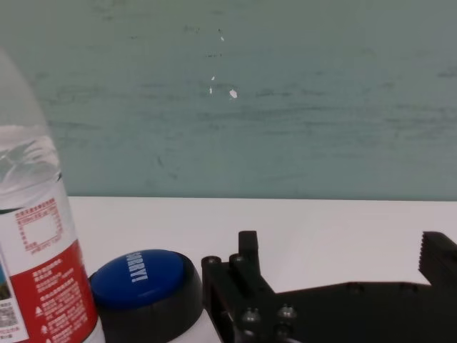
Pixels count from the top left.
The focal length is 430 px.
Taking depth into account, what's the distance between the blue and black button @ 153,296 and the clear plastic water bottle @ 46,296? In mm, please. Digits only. 77
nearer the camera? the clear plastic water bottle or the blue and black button clear plastic water bottle
